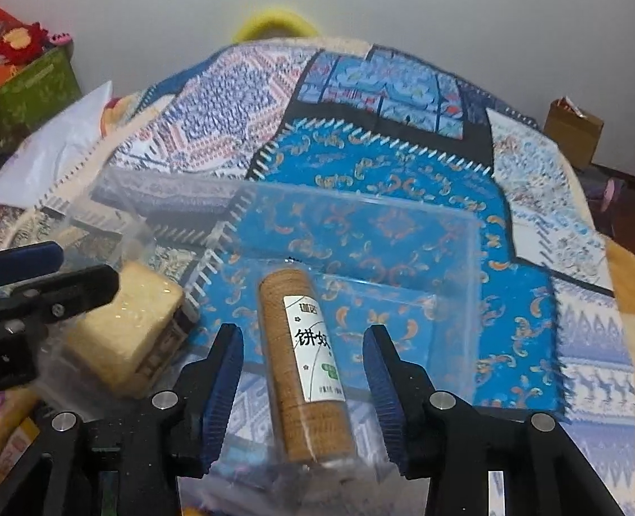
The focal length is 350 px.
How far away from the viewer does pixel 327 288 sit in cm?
23.1

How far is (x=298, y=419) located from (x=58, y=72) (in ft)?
5.556

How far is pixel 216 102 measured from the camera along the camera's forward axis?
1.188ft

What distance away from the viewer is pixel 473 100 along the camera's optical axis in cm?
38.7

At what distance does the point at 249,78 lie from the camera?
1.236 ft

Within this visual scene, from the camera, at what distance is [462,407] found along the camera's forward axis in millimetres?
73

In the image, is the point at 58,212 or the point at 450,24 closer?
the point at 58,212

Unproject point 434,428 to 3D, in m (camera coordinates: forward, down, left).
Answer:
(0.070, 0.039, -0.027)

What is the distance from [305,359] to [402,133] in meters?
0.268

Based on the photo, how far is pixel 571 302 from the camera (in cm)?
20.8

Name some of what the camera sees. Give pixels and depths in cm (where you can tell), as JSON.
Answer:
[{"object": "pale rectangular cracker pack", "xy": [126, 328], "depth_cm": 17.6}, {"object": "clear plastic bin", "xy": [471, 238]}, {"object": "white label", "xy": [311, 373], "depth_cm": 15.6}, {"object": "white bag", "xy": [58, 143], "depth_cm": 63.0}, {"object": "small cardboard box", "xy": [575, 126], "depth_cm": 82.9}]

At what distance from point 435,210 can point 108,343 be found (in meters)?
0.198

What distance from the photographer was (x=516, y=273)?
0.222 m

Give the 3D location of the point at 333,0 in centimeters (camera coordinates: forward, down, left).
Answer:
(93.6, -86.3, -6.5)

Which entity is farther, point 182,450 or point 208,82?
point 208,82

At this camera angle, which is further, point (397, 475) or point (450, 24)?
point (450, 24)

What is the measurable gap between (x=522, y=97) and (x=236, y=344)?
4.680 feet

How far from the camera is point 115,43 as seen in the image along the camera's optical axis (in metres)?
1.081
